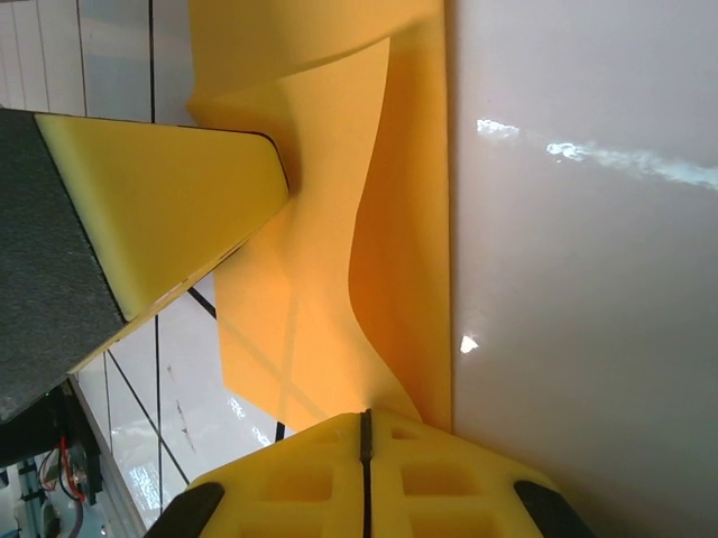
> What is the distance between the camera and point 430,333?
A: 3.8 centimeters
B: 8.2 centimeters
B
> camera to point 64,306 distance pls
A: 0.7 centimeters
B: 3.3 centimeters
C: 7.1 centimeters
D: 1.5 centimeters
C
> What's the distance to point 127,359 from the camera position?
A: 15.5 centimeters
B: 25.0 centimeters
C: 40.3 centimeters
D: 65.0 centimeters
B
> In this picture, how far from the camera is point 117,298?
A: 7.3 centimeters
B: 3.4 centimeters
A
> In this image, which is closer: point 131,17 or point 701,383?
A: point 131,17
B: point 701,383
B
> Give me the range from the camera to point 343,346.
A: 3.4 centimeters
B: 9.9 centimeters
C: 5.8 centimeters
B
